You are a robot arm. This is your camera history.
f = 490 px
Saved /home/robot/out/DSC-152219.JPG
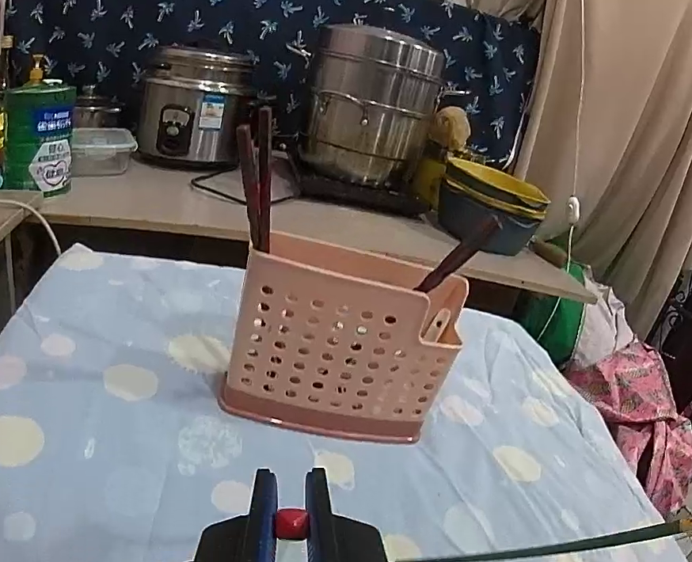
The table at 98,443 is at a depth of 315 millimetres.
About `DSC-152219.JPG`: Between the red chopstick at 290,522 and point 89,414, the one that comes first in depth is the red chopstick at 290,522.
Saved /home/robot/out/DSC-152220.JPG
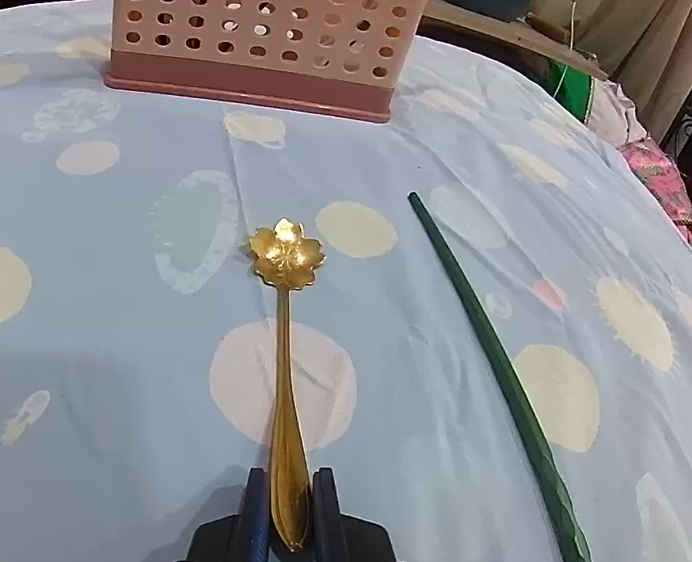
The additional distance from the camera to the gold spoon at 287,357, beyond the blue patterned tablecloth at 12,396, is 38 millimetres.
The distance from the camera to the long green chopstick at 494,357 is 176 millimetres.
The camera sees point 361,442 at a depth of 137 millimetres.
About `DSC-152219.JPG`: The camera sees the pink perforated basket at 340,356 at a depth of 376 millimetres.
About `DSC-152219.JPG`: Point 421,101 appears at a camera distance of 934 millimetres.
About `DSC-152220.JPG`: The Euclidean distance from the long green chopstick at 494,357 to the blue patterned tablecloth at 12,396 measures 165 millimetres.
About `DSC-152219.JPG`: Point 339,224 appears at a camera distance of 872 millimetres.
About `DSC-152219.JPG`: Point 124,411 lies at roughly 352 millimetres from the camera.
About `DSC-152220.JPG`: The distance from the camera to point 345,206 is 219 millimetres.
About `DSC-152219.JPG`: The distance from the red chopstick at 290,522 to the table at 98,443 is 273 millimetres.
